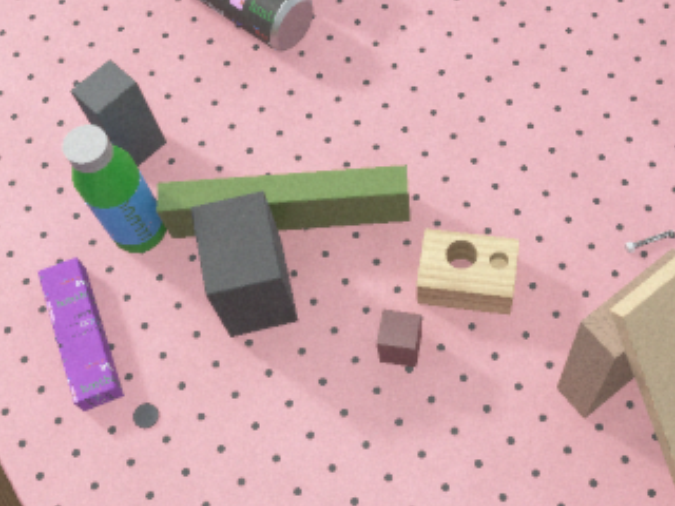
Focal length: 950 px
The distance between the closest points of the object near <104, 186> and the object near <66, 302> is 2.9 cm.
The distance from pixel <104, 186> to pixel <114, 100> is 8.1 cm.
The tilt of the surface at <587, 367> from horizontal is 90°.
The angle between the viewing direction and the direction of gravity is 26°.
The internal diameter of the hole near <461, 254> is 2.4 cm.
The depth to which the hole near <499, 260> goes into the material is 1.1 cm.
